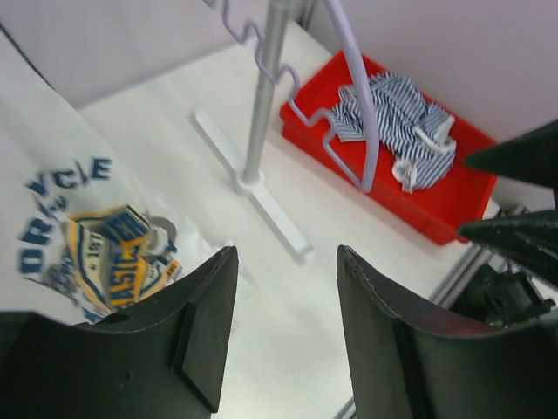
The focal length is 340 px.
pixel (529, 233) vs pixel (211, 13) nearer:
pixel (529, 233)
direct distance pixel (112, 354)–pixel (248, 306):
52.5 cm
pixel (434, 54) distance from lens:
75.1 cm
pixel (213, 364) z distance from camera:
10.3 cm
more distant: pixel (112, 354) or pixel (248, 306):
pixel (248, 306)
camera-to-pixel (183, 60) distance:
76.5 cm
